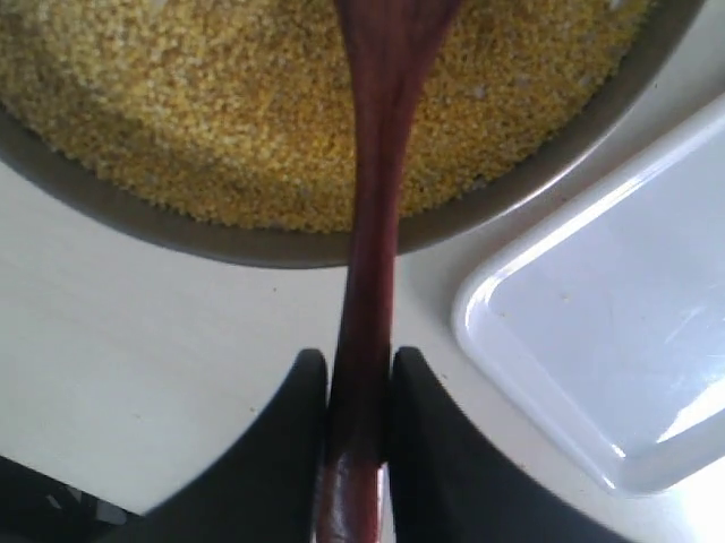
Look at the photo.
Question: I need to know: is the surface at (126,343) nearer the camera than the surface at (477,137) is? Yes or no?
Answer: no

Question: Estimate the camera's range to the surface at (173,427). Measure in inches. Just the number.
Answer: 9.6

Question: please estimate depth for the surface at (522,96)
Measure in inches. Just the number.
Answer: 4.8

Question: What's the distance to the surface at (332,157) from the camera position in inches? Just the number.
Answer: 4.8

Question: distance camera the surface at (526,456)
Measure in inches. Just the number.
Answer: 11.4

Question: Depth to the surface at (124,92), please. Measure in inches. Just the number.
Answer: 4.3

